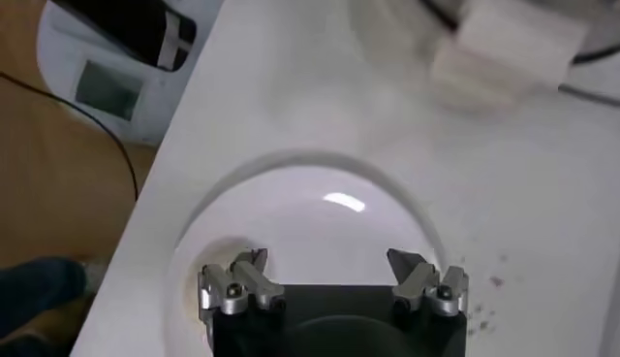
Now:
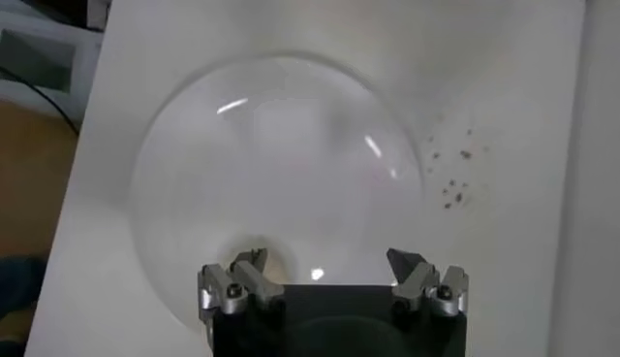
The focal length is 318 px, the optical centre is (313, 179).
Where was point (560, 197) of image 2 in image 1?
[596, 340]
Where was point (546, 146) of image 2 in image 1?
[586, 283]
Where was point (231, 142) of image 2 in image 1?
[266, 236]
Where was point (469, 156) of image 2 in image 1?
[499, 281]
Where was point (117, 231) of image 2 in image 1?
[149, 303]
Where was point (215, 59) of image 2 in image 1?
[265, 154]
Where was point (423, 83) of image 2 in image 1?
[462, 202]
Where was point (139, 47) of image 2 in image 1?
[199, 135]
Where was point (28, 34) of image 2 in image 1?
[107, 66]
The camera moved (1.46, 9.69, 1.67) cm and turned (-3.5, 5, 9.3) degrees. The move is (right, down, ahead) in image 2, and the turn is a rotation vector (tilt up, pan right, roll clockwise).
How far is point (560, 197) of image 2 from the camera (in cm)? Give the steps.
Match in image 1: (596, 340)
Lens distortion: small
Without the rotation = (596, 340) rotated by (3.5, -5, -9.3) degrees = (562, 265)
Parallax in y = 265 - 197 = 68 px
Pixels from centre = 265 - 179 = 86 px
Depth = (focal length * move down - pixels from centre * move ahead) / parallax = (318 * 9.69 - 86 * 1.67) / 68 = (3081.42 - 143.62) / 68 = 2937.8 / 68 = 43.2 cm
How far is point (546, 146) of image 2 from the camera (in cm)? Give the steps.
Match in image 1: (586, 283)
Lens distortion: small
Without the rotation = (586, 283) rotated by (3.5, -5, -9.3) degrees = (548, 216)
Parallax in y = 216 - 146 = 70 px
Pixels from centre = 216 - 179 = 37 px
Depth = (focal length * move down - pixels from centre * move ahead) / parallax = (318 * 9.69 - 37 * 1.67) / 70 = (3081.42 - 61.79) / 70 = 3019.63 / 70 = 43.1 cm
